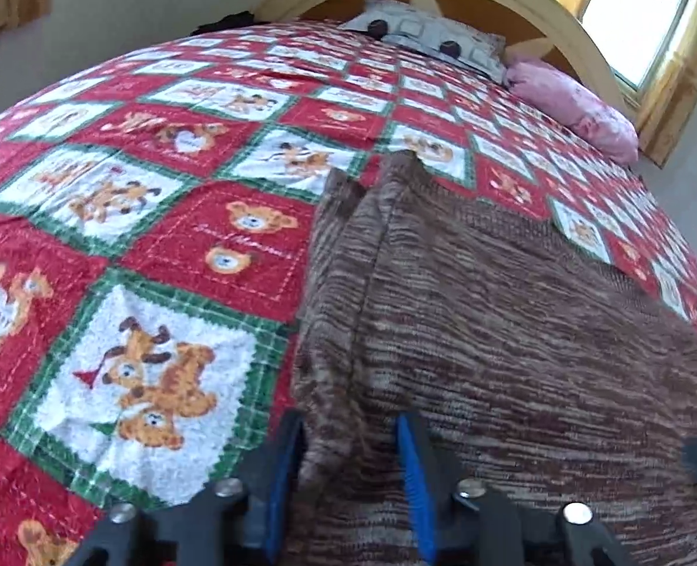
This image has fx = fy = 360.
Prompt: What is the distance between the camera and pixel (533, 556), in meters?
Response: Along the camera's viewing axis, pixel (533, 556) is 0.053 m out.

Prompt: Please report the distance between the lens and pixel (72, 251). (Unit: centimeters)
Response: Pixel (72, 251) sits 14.4 cm from the camera.

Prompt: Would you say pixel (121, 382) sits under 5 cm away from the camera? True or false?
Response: false

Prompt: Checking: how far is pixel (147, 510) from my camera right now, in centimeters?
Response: Pixel (147, 510) has a depth from the camera of 8.2 cm.

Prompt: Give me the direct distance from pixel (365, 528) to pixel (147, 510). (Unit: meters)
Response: The real-world distance between pixel (365, 528) and pixel (147, 510) is approximately 0.069 m.

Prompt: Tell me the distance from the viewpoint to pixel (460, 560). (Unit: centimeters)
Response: The distance between the lens and pixel (460, 560) is 5.5 cm.

